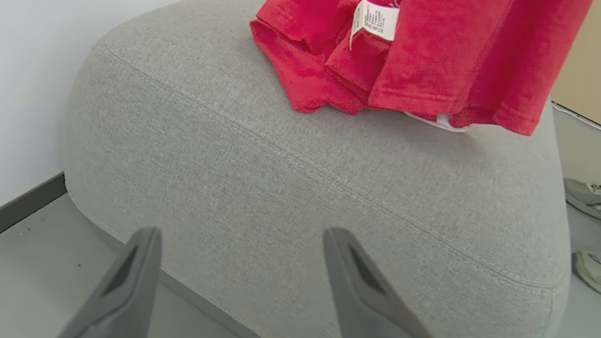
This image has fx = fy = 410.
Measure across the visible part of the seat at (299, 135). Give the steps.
Physical size ≈ 49.3 cm
Edge pixels: (145, 14), (552, 335)
Size in the image = √((552 − 145)² + (335 − 14)²) = 518 px
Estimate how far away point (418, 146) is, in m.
0.36
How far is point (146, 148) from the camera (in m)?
0.40
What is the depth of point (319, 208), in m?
0.35
